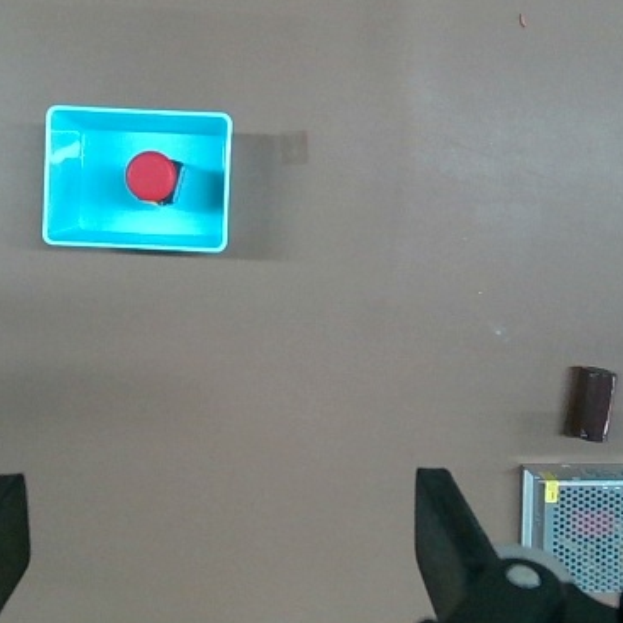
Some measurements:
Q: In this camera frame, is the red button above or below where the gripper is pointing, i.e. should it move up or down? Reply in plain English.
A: To point straight at the red button, the robot's hand shifts in its camera picture up.
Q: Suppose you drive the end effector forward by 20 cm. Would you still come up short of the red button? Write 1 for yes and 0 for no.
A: 1
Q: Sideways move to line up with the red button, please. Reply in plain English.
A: To line the gripper up with the red button, it needs to move 7.8 cm left.
